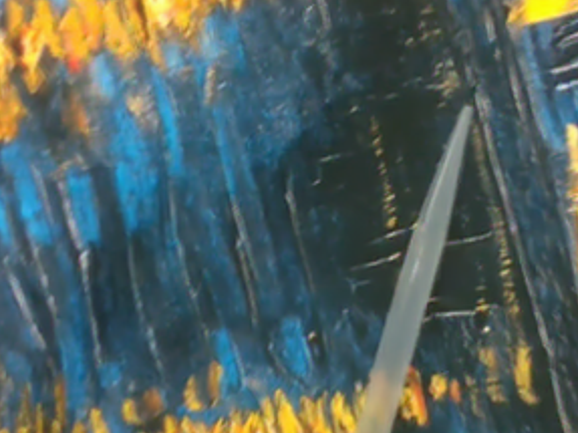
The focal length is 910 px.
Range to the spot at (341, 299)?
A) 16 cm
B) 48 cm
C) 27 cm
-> C
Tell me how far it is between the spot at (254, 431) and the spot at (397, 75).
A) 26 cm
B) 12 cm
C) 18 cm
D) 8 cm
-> B
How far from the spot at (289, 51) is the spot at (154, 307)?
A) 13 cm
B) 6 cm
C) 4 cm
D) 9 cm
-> D
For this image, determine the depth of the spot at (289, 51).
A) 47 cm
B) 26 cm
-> B
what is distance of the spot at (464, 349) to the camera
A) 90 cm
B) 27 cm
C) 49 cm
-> B
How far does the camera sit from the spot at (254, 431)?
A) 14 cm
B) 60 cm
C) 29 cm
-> C
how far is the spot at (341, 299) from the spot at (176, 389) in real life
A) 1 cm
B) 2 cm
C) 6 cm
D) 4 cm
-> C
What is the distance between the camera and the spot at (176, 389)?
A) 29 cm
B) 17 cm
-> A
